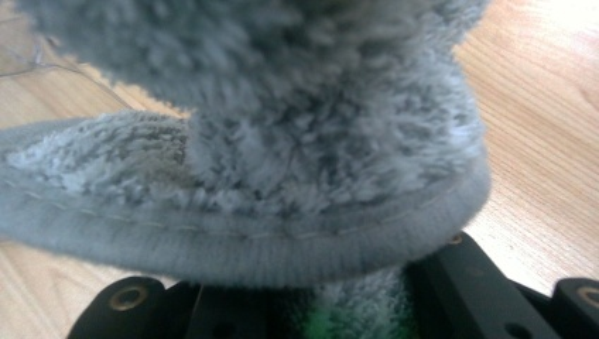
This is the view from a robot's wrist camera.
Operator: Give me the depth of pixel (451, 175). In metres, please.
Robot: About 0.076 m from the camera.
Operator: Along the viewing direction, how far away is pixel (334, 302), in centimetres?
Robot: I'd estimate 6.5 cm.
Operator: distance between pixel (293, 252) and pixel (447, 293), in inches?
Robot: Around 1.2 in, point to point.
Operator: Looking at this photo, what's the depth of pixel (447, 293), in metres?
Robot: Maybe 0.059 m.
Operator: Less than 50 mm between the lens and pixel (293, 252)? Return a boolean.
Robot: False
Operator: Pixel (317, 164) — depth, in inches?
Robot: Roughly 2.8 in.
